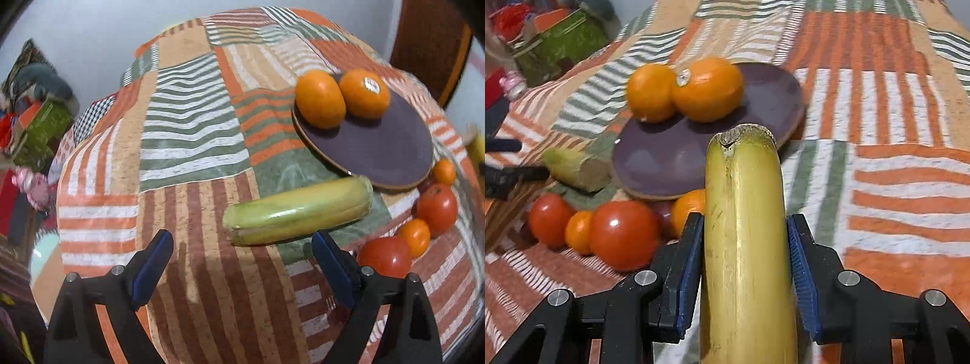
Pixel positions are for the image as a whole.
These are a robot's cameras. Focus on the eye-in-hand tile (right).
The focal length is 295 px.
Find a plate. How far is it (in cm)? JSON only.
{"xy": [776, 93], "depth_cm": 27.2}
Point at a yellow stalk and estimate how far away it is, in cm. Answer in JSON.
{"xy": [747, 245], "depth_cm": 9.7}
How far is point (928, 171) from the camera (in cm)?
18.2
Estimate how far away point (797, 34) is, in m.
0.388
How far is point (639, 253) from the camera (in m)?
0.165
